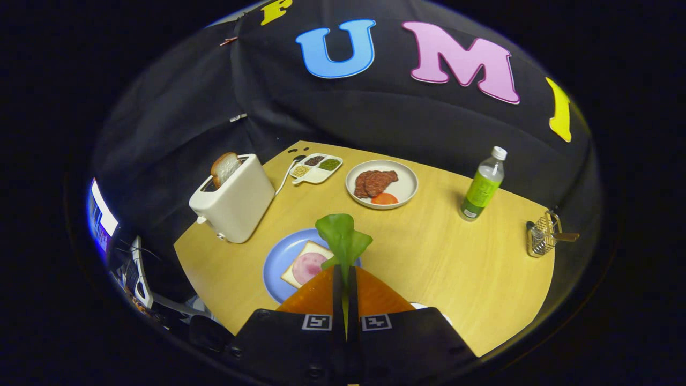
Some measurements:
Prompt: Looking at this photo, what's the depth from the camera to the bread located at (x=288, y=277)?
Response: 28.8 cm.

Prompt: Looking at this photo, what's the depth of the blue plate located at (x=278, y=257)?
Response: 33.1 cm.

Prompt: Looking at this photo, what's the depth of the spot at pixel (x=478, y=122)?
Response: 37.3 cm.

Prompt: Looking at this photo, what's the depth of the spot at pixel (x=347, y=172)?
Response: 56.7 cm.

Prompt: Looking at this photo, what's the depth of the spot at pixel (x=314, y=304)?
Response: 8.3 cm.

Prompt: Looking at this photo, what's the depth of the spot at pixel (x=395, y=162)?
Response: 52.8 cm.

